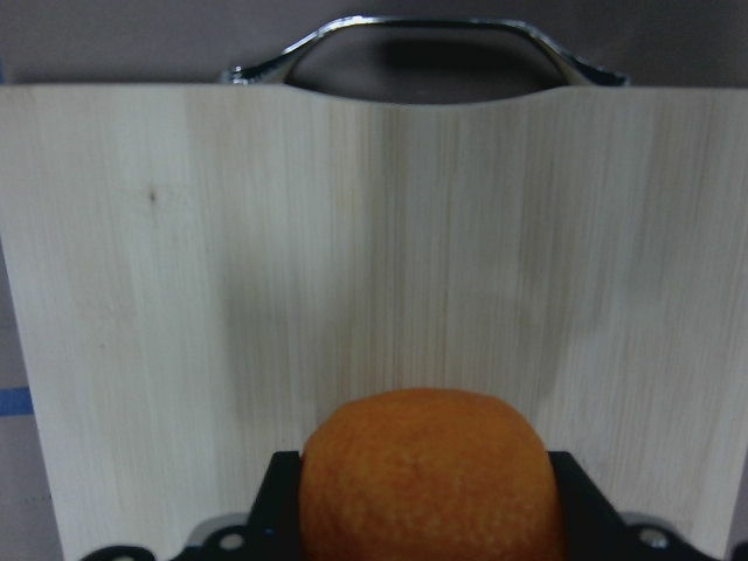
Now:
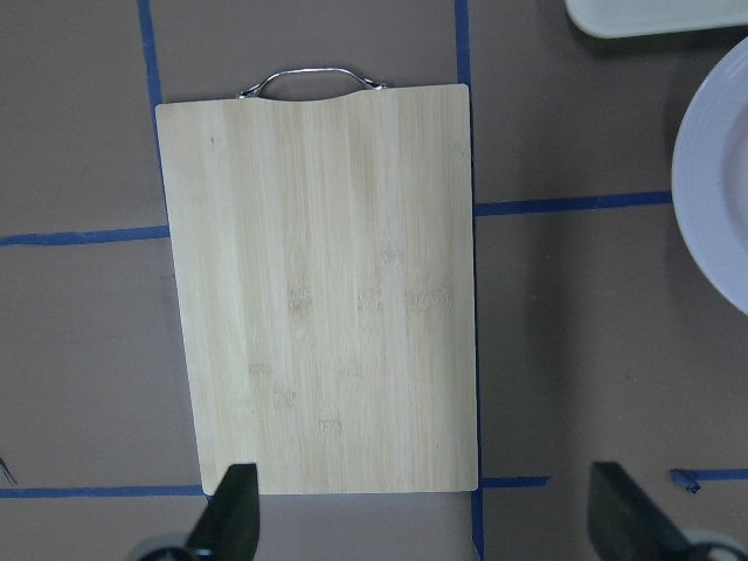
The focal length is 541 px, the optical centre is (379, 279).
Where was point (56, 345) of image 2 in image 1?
out of view
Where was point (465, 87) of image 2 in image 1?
out of view
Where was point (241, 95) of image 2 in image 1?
[237, 76]
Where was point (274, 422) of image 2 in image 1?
out of view
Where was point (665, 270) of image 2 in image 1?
out of view
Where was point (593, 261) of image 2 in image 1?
out of view
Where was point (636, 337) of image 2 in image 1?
out of view
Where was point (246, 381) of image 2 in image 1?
out of view
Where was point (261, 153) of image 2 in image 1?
[290, 235]
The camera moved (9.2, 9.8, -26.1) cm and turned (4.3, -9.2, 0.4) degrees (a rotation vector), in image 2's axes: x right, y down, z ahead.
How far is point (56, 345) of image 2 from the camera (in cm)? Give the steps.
Same point in image 1: out of view, so can't triangulate
Depth by eye ≈ 47.5 cm
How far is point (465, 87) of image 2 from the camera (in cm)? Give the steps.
Same point in image 1: out of view, so can't triangulate
Depth by eye ≈ 40.4 cm
